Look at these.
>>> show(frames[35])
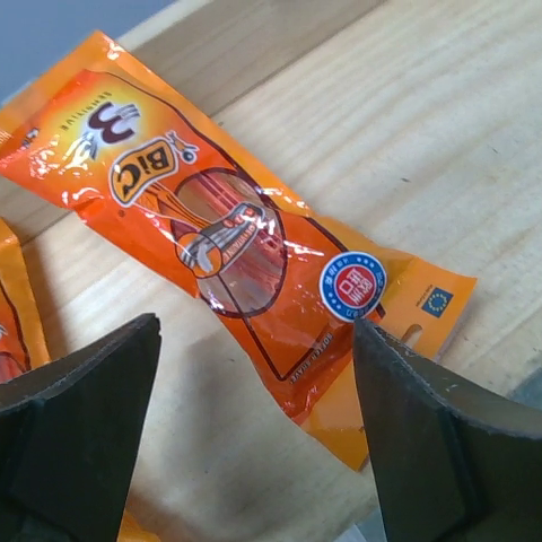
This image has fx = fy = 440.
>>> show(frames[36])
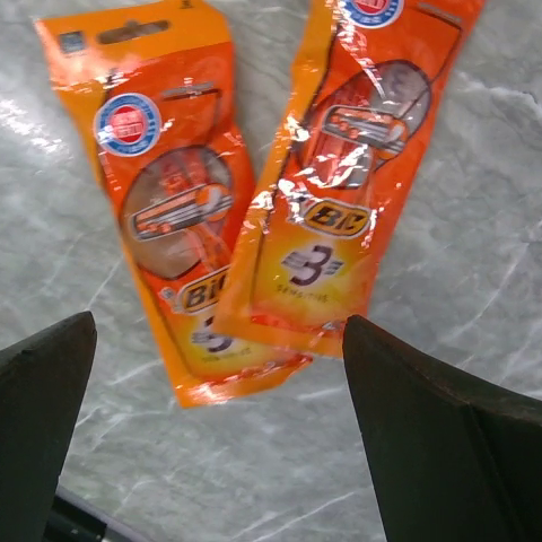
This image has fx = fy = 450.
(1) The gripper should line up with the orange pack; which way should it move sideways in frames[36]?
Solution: right
